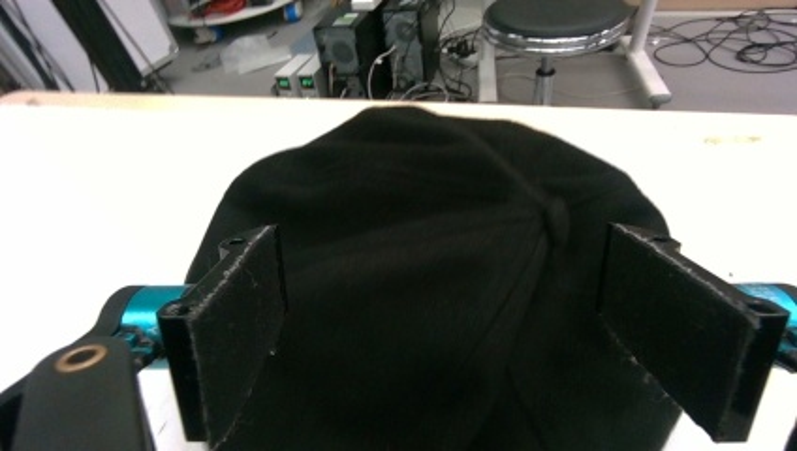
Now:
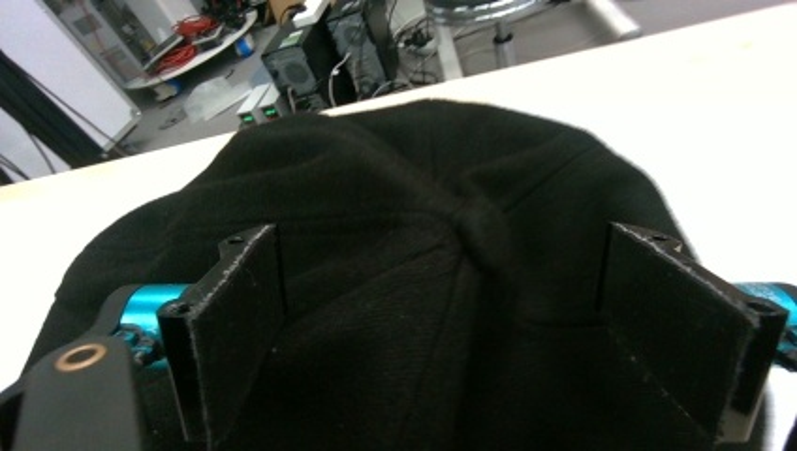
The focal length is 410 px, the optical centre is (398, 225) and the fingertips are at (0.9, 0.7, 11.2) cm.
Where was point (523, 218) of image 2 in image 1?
[568, 221]
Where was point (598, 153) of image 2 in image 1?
[631, 191]
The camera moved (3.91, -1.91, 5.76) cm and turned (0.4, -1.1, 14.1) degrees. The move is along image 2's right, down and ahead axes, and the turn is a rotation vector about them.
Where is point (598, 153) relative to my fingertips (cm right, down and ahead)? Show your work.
Same point in image 1: (631, 191)
Lens distortion: small, but the parallax is too slight for a reliable depth
Depth by eye ≈ 13.9 cm
Right of the camera = (x − centre x) × depth ÷ focal length = (598 − 398) × 13.9 ÷ 410 = 6.8 cm
Down from the camera = (y − centre y) × depth ÷ focal length = (153 − 225) × 13.9 ÷ 410 = -2.4 cm
Offset = (right, down, depth) − fingertips = (6.8, -2.4, 13.9) − (0.9, 0.7, 11.2) = (5.9, -3.1, 2.7) cm
Between the fingers? no
